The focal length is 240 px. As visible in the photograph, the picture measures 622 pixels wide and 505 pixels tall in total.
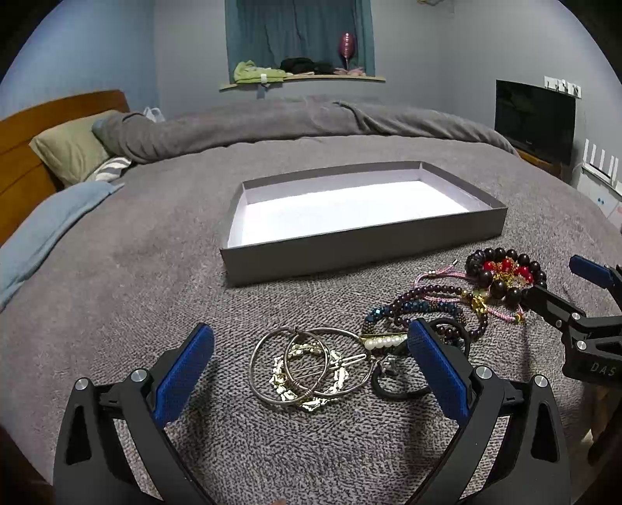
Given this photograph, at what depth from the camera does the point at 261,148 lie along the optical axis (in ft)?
2.12

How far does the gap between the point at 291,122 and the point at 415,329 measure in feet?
2.67

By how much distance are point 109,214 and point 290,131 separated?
61.5 cm

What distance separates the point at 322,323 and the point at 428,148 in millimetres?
652

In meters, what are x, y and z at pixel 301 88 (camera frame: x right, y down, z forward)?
(-0.094, -1.608, 1.875)

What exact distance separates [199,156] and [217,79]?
174.5 centimetres

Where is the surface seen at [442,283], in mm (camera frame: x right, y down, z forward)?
(103, 21, 167)

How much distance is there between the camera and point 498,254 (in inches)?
6.73

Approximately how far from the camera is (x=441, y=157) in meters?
0.50

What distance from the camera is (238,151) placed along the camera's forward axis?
648mm

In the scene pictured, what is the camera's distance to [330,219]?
0.27 metres

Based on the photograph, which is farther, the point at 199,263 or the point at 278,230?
the point at 278,230

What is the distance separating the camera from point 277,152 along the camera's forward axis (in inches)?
23.55

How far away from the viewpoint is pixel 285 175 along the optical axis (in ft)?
1.07

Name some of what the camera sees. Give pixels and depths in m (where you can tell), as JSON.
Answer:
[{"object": "pearl pin", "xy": [384, 342], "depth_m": 0.124}, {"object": "shallow grey box", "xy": [361, 248], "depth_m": 0.182}, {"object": "wooden headboard", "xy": [19, 155]}, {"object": "black hair tie", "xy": [393, 384]}, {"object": "window ledge", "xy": [303, 78]}, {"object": "big black bead bracelet", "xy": [505, 278]}]

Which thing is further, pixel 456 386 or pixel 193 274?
pixel 193 274

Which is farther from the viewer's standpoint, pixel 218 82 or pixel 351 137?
pixel 218 82

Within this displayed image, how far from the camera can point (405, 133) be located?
2.382ft
